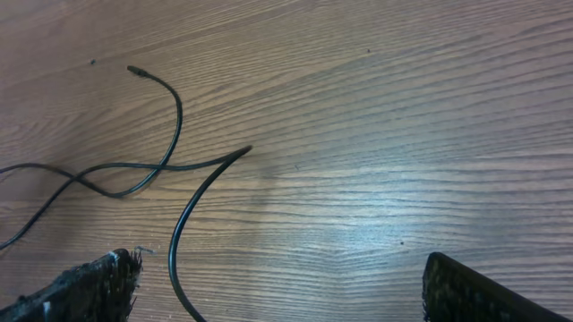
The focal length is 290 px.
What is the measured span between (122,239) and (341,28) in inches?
13.46

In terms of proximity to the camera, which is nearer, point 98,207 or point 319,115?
point 319,115

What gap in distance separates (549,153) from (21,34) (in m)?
0.802

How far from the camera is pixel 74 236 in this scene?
349mm

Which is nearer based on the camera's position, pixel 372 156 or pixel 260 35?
pixel 372 156

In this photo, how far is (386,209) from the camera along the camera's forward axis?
0.820ft

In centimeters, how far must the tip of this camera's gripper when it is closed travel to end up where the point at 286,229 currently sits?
17.9

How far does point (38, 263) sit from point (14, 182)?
142mm

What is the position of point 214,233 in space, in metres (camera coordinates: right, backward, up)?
(-0.070, -0.293, -0.074)

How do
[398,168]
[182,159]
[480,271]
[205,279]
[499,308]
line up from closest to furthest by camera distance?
[499,308]
[480,271]
[398,168]
[205,279]
[182,159]

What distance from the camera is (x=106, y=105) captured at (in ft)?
1.322

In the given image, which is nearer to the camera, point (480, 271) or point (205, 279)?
point (480, 271)

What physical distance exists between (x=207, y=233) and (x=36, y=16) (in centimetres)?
57.9

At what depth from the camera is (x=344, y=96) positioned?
0.294 m

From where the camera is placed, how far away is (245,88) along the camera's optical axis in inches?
13.23

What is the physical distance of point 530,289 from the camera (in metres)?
0.204

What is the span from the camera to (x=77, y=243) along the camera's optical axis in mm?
344

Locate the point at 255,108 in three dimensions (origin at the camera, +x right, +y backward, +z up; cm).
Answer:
(-3.1, -32.4, 5.6)

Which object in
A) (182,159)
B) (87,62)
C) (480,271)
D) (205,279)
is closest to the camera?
(480,271)

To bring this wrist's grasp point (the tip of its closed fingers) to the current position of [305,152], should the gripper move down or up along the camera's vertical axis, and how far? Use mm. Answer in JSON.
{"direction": "up", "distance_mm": 42}

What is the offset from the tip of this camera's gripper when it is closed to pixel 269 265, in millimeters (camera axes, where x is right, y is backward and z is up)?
(-13, -171, -62)

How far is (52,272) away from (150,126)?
20.8cm

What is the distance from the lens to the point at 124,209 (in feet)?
1.109

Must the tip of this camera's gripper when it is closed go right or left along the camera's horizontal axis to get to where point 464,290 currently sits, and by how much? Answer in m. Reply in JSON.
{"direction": "right", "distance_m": 0.047}

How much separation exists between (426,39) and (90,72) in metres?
0.463

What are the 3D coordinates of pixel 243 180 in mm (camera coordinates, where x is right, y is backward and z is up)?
(-41, -301, -22)

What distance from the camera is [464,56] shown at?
269 mm
